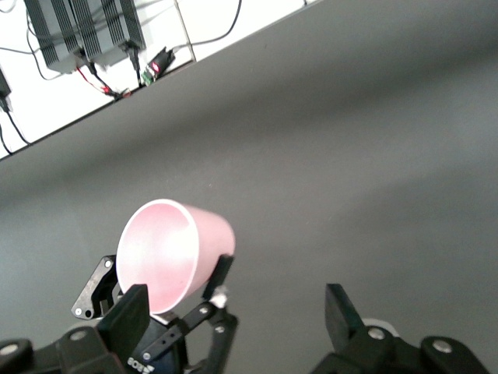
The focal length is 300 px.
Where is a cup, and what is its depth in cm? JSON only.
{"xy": [173, 254], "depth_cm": 26.6}
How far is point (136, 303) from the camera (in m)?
0.137
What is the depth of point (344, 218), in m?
0.544
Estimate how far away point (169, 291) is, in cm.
24.5
